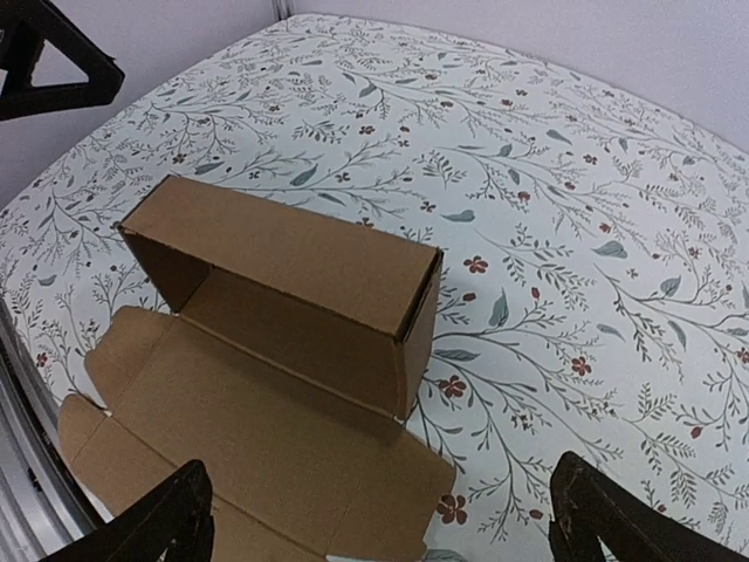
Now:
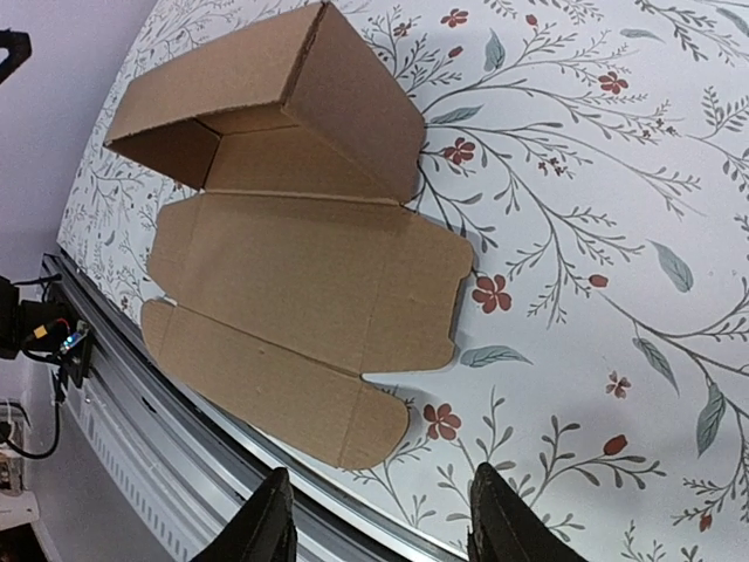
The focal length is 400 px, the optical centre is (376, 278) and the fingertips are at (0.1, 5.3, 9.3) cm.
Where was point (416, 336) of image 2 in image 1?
[390, 534]
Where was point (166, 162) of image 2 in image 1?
[160, 274]
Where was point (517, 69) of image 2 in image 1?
[514, 333]
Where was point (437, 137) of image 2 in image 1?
[436, 367]
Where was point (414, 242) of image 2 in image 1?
[402, 456]
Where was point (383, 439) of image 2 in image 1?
out of view
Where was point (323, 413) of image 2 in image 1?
out of view
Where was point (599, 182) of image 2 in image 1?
[552, 441]
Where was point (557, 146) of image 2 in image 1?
[529, 407]
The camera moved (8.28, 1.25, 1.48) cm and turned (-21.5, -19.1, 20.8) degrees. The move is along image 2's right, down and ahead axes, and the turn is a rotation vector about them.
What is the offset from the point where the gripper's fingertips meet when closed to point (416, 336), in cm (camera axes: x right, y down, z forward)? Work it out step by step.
In image 1: (390, 534)
Lens distortion: large, but it has little effect on this depth
Corrected for the turn = (390, 534) rotated by (21.5, 19.1, -20.8) degrees = (579, 329)
Disparity in x = 579 - 416 = 163 px
Pixels from centre = 579 - 376 = 203 px
Depth = (focal length × move right - pixels from centre × move ahead) / disparity = (400 × 8.28 - 203 × 1.48) / 163 = (3312 - 300.44) / 163 = 3011.56 / 163 = 18.5 cm
Right of the camera = (x - centre x) × depth / focal length = (416 - 376) × 18.5 / 400 = 1.9 cm
Down from the camera = (y - centre y) × depth / focal length = (336 - 278) × 18.5 / 400 = 2.7 cm
Offset = (right, down, depth) - fingertips = (1.9, 2.7, 18.5) - (0.1, 5.3, 9.3) = (1.8, -2.6, 9.2) cm
Is that point where the fingertips would close? no
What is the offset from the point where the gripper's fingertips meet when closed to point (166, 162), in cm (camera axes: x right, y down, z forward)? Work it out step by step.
In image 1: (160, 274)
Lens distortion: too large to triangulate
Depth by eye ≈ 25.0 cm
Right of the camera ≈ -14.9 cm
Down from the camera ≈ -8.3 cm
Offset = (right, down, depth) - fingertips = (-14.9, -8.3, 25.0) - (0.1, 5.3, 9.3) = (-15.0, -13.6, 15.7) cm
Is that point where the fingertips would close? no
